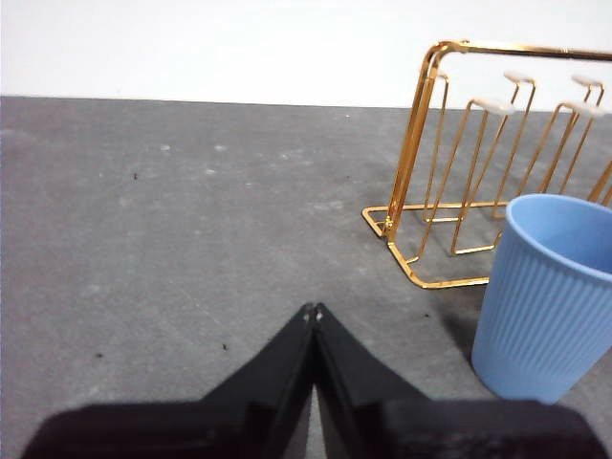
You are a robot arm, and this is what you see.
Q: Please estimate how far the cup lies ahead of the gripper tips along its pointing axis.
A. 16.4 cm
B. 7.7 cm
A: B
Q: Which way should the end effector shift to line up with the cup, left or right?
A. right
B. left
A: A
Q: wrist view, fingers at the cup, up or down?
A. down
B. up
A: A
